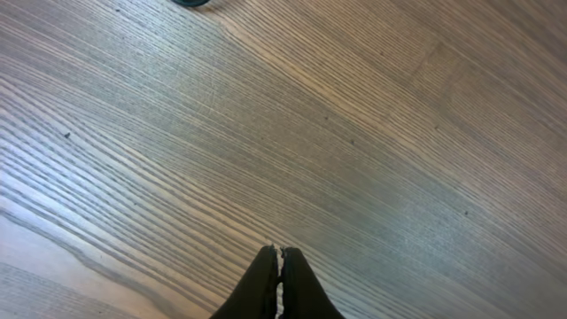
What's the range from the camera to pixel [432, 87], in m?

It's about 0.260 meters away.

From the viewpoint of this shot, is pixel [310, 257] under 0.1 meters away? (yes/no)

No

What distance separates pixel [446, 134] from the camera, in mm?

About 270 millimeters from the camera.

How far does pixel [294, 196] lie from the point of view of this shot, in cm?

Maybe 26.8 centimeters.

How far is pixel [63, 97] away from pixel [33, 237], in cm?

12.8 centimeters

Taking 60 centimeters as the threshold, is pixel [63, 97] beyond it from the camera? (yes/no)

No

